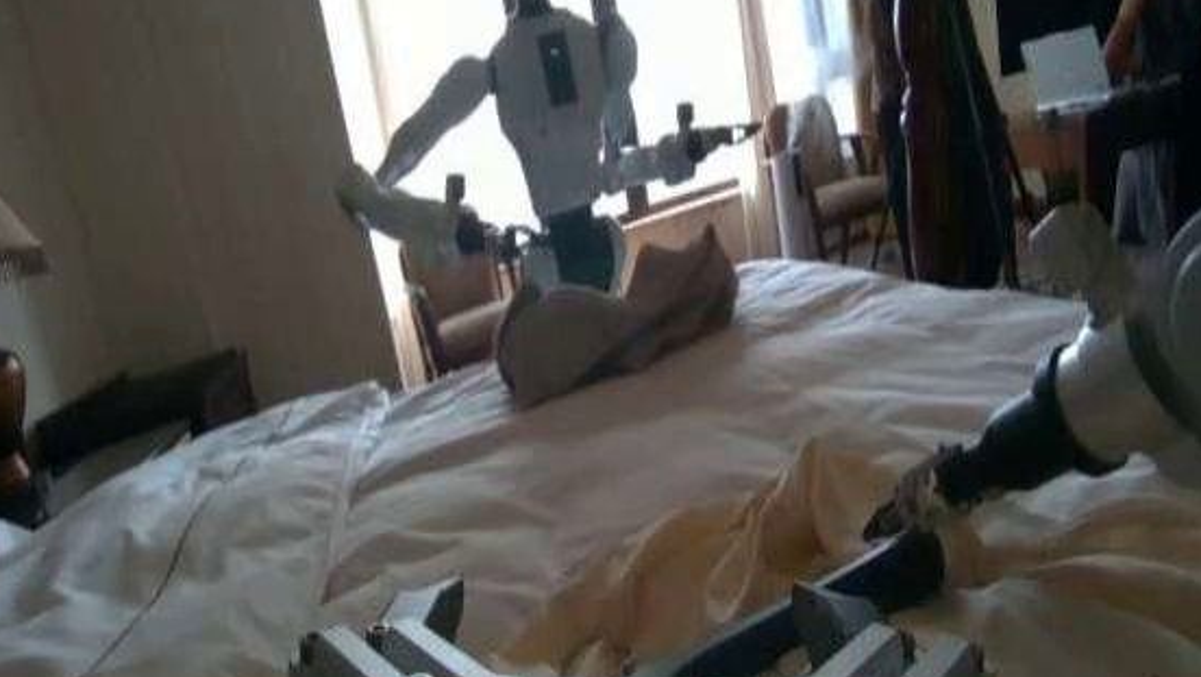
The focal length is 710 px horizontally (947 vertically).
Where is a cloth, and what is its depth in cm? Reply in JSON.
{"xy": [568, 336], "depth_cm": 127.6}
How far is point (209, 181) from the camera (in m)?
3.071
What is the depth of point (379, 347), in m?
3.322
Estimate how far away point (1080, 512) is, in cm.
56.7
